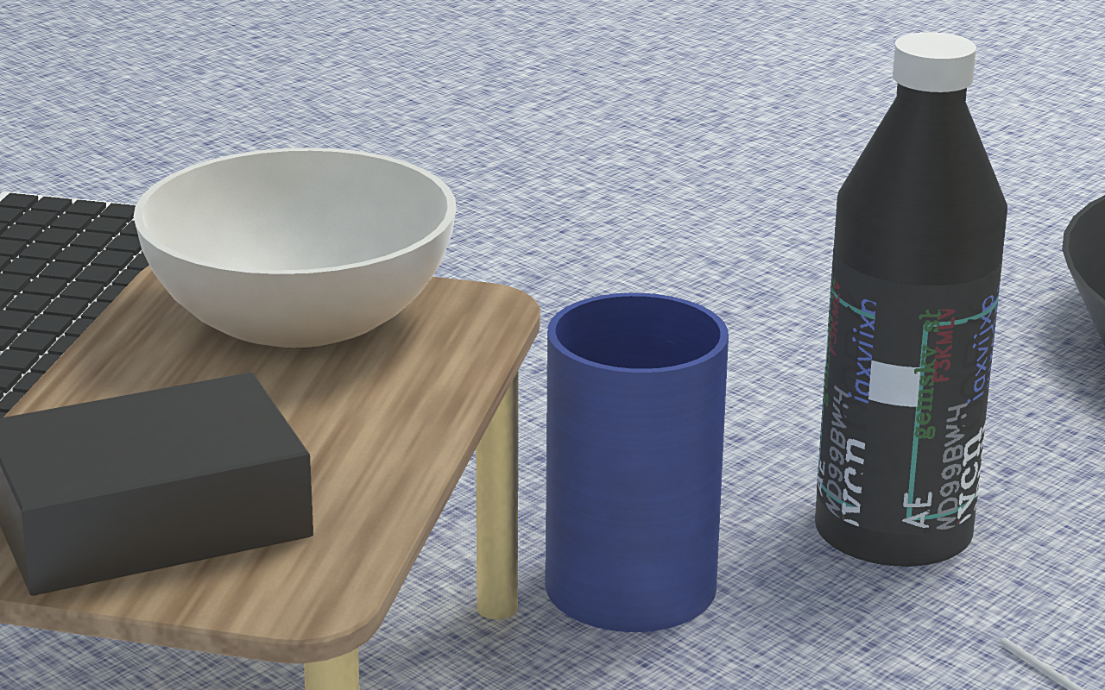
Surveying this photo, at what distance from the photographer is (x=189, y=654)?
34.08 inches

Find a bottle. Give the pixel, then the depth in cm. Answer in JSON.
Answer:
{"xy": [912, 321], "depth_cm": 87.7}

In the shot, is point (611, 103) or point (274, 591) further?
point (611, 103)

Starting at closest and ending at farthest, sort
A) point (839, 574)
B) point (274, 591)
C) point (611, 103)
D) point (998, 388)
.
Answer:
point (274, 591) < point (839, 574) < point (998, 388) < point (611, 103)

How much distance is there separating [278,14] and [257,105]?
0.17 meters

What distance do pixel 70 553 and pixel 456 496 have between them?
32.3 cm

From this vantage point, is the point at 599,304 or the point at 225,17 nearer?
the point at 599,304

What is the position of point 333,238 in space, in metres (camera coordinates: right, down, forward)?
(-0.082, -0.040, 0.862)

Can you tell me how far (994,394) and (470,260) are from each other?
0.28 m

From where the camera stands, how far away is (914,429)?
89.7 centimetres

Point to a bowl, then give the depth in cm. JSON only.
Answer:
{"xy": [296, 232], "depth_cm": 86.3}

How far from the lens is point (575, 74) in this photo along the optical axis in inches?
56.64

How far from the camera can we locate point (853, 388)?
0.90m

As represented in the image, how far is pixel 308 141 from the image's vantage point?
133.3 cm

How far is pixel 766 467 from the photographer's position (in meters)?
1.00

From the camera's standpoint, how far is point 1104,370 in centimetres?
108.2

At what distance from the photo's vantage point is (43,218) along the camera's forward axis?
3.897 feet

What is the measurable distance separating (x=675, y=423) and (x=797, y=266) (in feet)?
1.17

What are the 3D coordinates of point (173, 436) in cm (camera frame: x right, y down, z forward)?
(-11.3, 2.7, 69.1)
